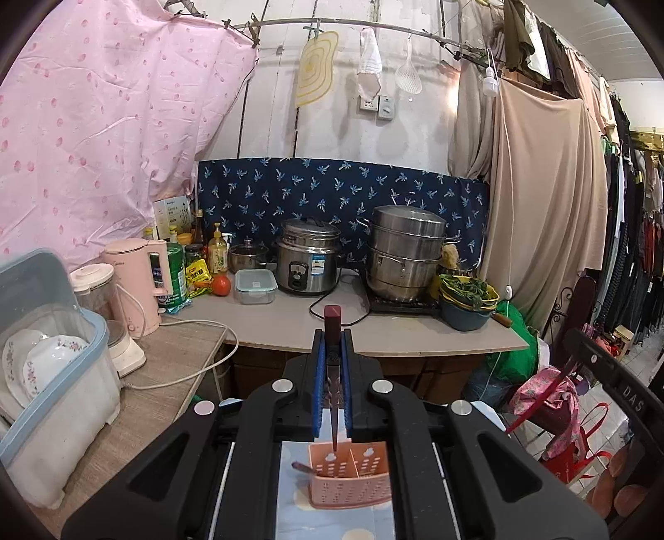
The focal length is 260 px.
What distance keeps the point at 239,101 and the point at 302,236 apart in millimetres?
842

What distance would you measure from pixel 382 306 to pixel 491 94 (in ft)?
3.39

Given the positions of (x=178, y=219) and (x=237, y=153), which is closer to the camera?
(x=178, y=219)

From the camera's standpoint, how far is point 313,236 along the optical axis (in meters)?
0.91

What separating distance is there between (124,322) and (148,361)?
11.5 cm

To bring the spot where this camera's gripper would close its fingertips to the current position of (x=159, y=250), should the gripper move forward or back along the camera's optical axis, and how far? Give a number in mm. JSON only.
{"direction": "forward", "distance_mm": 421}

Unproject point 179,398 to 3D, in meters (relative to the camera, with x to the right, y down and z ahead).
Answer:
(-0.307, 0.261, 0.397)

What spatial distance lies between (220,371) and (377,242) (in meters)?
0.73

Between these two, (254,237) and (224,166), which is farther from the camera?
(254,237)

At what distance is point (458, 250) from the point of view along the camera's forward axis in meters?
1.14

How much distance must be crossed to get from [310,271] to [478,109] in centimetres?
114.8

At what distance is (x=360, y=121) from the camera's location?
1116mm

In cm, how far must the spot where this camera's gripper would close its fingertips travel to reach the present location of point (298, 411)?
6.3

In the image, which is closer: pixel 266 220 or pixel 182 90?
pixel 182 90

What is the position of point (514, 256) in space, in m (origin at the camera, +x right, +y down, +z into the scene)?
(0.936, -0.067, 1.073)

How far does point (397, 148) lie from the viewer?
116.9cm

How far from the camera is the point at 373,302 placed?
35.83 inches

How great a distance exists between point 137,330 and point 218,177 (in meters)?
0.82

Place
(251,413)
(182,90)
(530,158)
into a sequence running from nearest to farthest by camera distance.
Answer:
(251,413) → (182,90) → (530,158)

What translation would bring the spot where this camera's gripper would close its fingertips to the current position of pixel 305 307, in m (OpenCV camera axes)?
(-0.096, 0.102, 0.767)

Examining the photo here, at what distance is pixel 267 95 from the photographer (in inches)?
41.09

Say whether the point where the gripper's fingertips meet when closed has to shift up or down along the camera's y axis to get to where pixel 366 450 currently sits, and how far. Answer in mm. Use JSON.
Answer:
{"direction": "down", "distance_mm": 239}

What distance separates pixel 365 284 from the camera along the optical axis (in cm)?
101.7

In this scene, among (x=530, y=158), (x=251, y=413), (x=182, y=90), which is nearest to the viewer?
(x=251, y=413)

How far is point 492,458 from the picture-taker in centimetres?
4.3

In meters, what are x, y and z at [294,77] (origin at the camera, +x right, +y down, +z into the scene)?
(-0.192, -0.973, 1.016)

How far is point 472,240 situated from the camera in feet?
3.61
